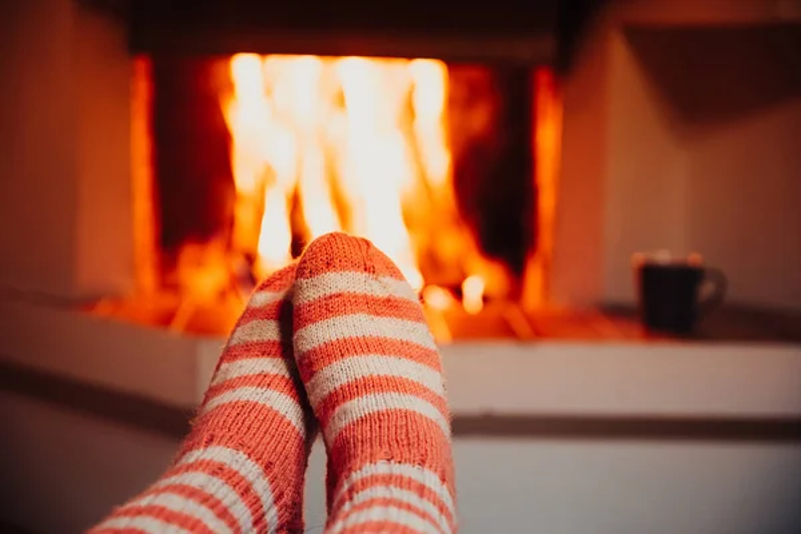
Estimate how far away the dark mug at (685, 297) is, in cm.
104.9
